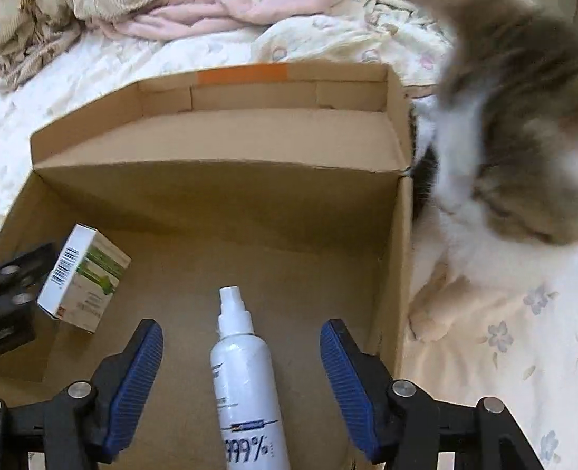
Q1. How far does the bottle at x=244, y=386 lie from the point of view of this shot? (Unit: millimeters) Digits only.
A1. 173

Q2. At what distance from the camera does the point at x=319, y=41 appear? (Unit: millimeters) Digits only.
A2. 286

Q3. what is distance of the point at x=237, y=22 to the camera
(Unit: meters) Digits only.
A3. 0.402

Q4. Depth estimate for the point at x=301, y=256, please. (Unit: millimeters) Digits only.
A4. 249

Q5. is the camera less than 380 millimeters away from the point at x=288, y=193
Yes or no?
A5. Yes

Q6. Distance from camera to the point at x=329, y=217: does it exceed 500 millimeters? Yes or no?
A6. No

